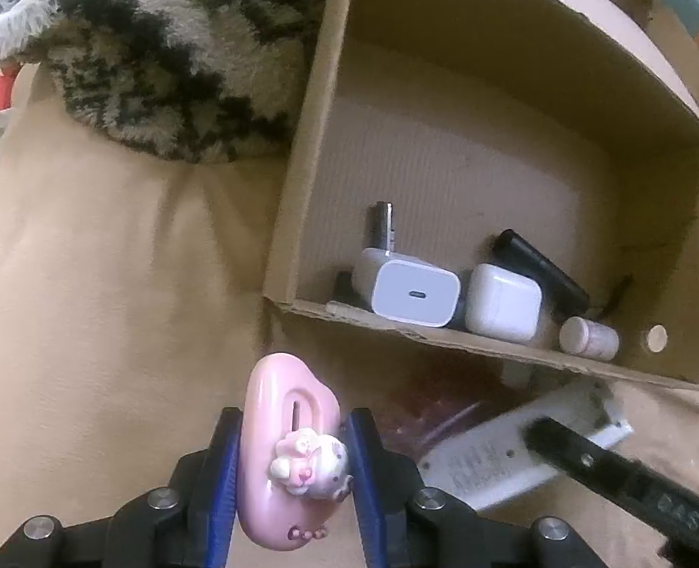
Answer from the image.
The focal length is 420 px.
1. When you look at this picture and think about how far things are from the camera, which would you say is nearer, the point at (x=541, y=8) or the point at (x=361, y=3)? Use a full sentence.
When the point at (x=541, y=8) and the point at (x=361, y=3) are compared by distance to the camera, the closer is the point at (x=541, y=8).
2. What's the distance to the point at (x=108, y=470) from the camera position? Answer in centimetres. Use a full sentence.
From where the picture was taken, the point at (x=108, y=470) is about 16 cm away.
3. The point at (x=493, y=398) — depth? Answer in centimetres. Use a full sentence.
The point at (x=493, y=398) lies at roughly 23 cm from the camera.
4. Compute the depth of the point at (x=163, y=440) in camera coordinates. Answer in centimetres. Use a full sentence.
Measured from the camera, the point at (x=163, y=440) is 18 cm away.
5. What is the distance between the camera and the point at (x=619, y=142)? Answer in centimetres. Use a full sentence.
Relative to the camera, the point at (x=619, y=142) sits at a depth of 28 cm.
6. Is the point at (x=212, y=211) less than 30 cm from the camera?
yes
